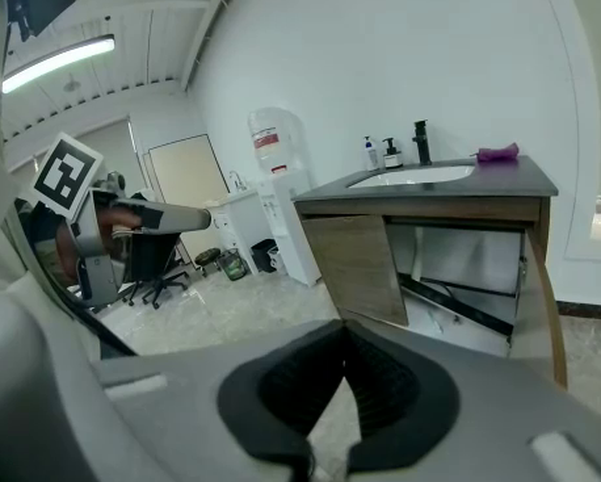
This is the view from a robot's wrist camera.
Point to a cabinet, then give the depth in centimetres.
(449, 200), 33.5 cm
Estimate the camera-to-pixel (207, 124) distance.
approximately 258.3 cm
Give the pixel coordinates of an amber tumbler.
amber tumbler not found
